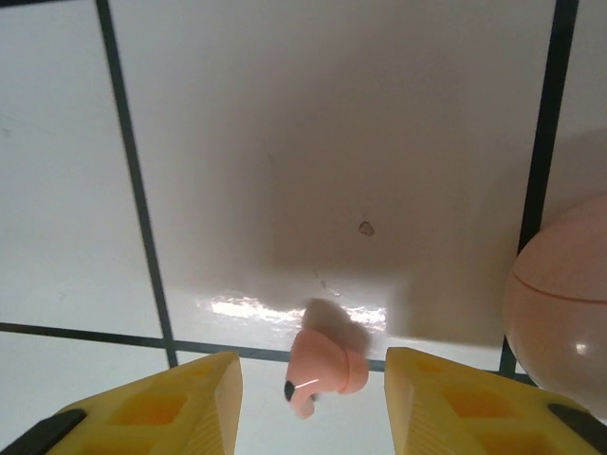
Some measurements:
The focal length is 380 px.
far object the surface at (566, 97) vs the surface at (211, 326): The surface at (211, 326).
far object the surface at (46, 318) vs the surface at (577, 427): The surface at (46, 318).
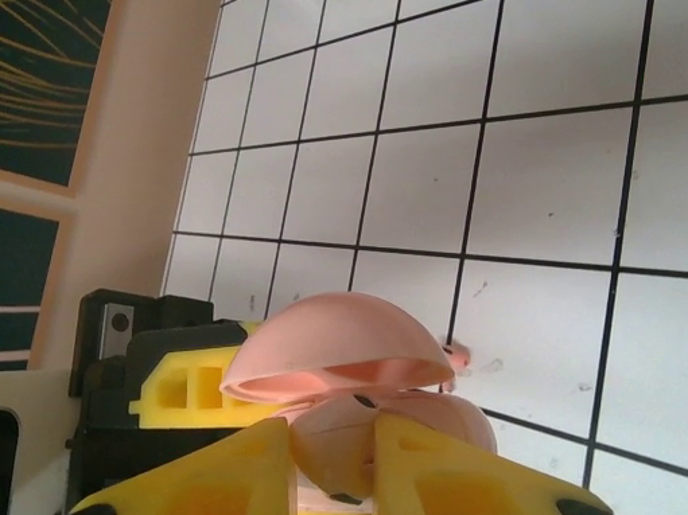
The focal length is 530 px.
far object the surface at (259, 469) vs the surface at (611, 369): The surface at (611, 369).
far object the surface at (152, 3) vs the surface at (605, 140): The surface at (152, 3).
